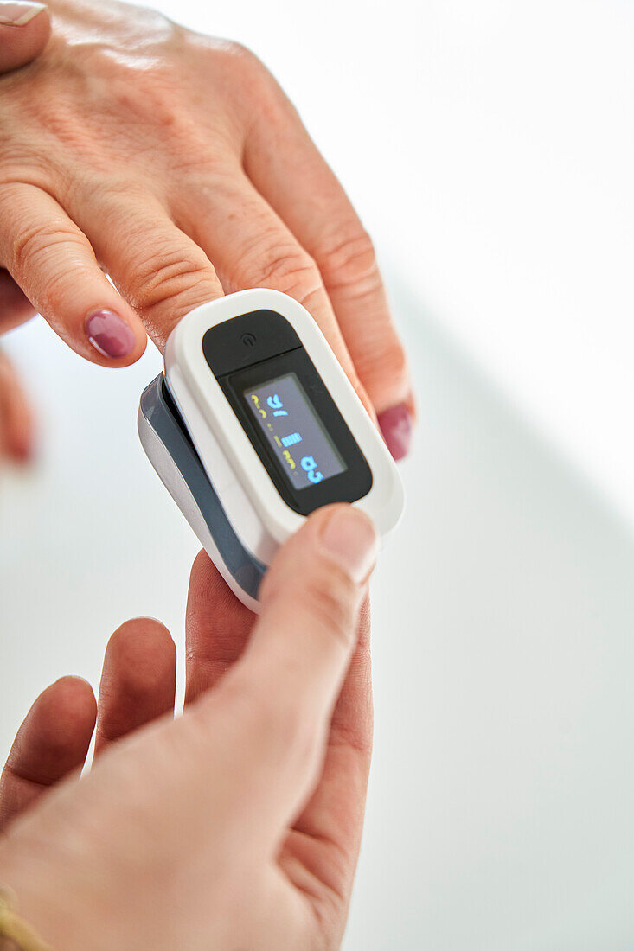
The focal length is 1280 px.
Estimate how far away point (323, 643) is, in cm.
22.7
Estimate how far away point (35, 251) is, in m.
0.32
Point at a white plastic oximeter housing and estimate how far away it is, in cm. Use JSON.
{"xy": [261, 431], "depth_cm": 27.3}
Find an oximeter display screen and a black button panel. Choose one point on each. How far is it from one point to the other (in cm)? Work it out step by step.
Oximeter display screen: pixel (294, 430), depth ≈ 27.5 cm
Black button panel: pixel (247, 341), depth ≈ 28.2 cm
Offset in the image plane ≈ 2.3 cm
Depth offset = 28.2 - 27.5 = 0.7 cm
Total distance = √(offset in the image plane² + depth offset²) = √(2.3² + 0.7²) = 2.4 cm
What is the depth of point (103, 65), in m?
0.39
